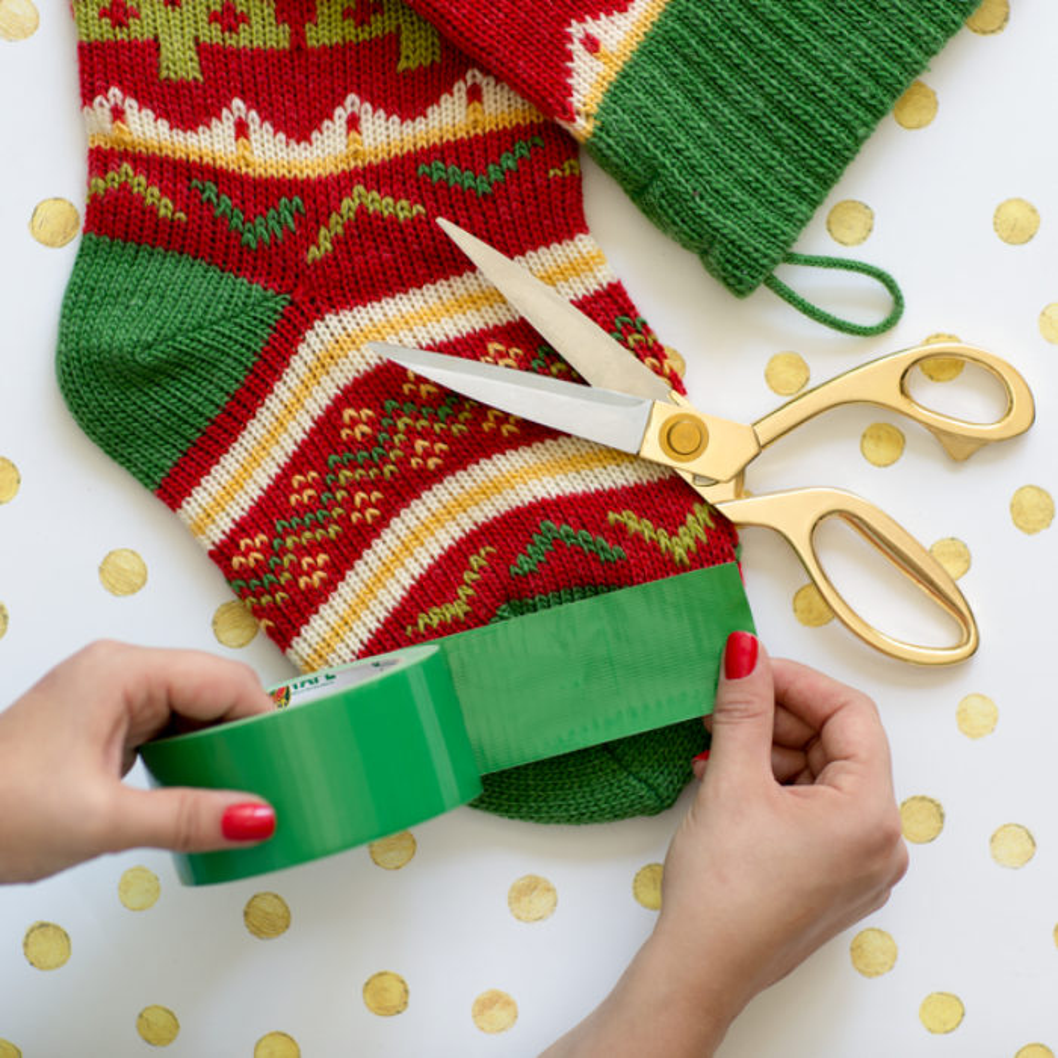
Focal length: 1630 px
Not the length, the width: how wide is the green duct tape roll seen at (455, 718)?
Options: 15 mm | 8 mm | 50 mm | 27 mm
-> 50 mm
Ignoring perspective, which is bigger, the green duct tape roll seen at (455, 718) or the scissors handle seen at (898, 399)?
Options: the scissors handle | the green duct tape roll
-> the green duct tape roll
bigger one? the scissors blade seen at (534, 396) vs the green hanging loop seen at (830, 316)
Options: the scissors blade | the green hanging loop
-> the scissors blade
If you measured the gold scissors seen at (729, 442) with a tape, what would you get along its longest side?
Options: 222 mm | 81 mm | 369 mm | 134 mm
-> 222 mm
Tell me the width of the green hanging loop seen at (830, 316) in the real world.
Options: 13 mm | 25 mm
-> 25 mm
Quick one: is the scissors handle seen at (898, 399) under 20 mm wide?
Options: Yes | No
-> No
